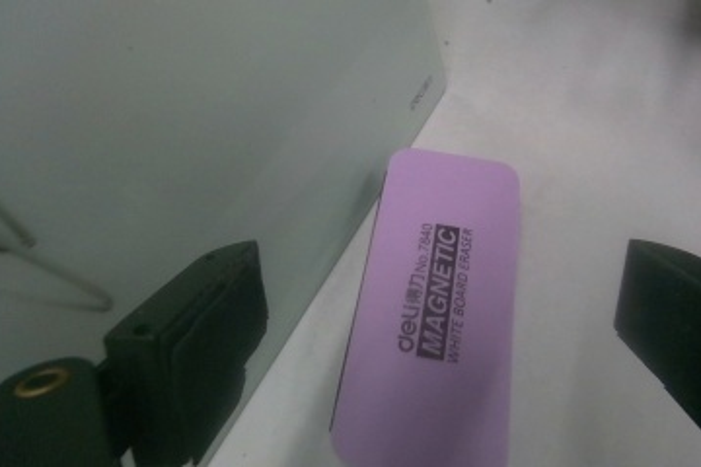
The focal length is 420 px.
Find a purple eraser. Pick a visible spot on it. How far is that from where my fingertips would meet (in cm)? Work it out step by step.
Where the fingertips would meet: pixel (435, 261), depth ~ 11.4 cm
Purple eraser: pixel (421, 417), depth ~ 12.2 cm
Forward = object depth - fingertip depth = 12.2 - 11.4 = 0.8 cm
Right of the fingertips ~ -0.3 cm
Down from the fingertips ~ 4.6 cm
Distance = sqrt(forward**2 + right**2 + down**2) = sqrt(0.8**2 + (-0.3)**2 + 4.6**2) = 4.7 cm
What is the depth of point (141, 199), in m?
0.099
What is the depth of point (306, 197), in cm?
14.6
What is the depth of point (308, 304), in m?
0.161
